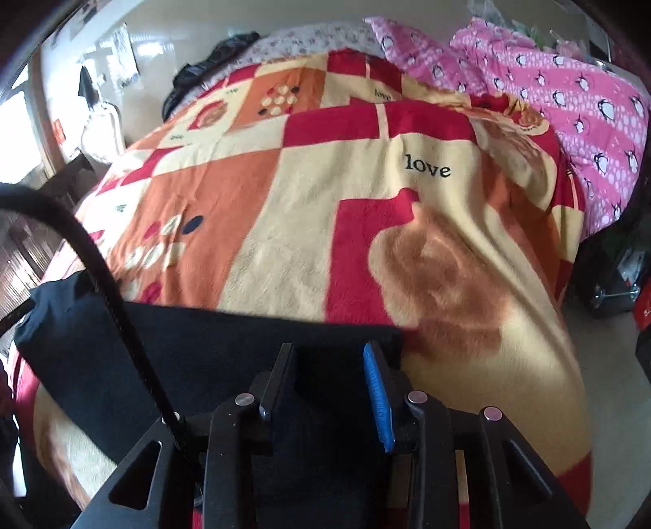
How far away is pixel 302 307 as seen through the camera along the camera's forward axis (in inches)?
6.31

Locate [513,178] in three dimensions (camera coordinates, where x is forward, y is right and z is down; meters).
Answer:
(0.256, 0.265, -0.158)

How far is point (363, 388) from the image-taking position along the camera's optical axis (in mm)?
112

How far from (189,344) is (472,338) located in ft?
0.555

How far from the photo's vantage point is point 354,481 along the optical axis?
8.6cm

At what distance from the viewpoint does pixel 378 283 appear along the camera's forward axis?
162 mm

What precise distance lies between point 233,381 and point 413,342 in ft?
0.328

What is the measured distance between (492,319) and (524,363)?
3.5 cm

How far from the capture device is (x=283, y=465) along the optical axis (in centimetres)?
9.3

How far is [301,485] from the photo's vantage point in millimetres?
86

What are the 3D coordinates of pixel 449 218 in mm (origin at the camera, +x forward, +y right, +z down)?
(193, 106, -61)

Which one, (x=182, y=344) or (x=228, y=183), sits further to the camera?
(x=228, y=183)

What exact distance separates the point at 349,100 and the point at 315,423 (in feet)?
2.616

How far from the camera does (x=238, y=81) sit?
63.9 cm

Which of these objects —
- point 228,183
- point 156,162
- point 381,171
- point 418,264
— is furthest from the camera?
point 156,162

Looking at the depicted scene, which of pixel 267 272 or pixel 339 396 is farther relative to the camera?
pixel 267 272

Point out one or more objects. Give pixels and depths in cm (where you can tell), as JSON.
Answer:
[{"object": "pants", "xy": [195, 350], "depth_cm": 13.3}, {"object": "black cable", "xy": [98, 277]}]

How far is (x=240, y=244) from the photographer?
215mm
